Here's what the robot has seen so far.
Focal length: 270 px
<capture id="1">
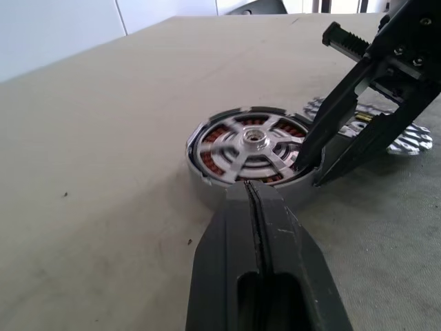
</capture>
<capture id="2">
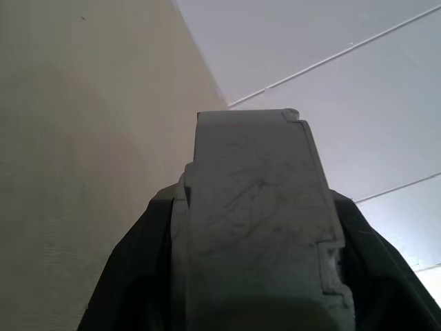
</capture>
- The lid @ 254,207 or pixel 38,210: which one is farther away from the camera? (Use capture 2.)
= pixel 38,210
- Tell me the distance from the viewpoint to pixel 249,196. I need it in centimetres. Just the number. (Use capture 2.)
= 6.9
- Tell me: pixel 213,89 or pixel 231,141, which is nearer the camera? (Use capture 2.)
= pixel 231,141
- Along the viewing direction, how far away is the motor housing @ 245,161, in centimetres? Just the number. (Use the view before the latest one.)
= 16.8
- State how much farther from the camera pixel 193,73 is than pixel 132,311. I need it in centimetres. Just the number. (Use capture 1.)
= 25.5
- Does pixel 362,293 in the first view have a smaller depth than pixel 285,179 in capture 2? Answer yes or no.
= no
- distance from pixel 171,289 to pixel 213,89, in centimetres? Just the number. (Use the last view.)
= 55.2
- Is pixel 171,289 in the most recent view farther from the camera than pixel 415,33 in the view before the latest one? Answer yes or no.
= no
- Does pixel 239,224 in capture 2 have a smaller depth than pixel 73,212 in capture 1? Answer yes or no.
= yes
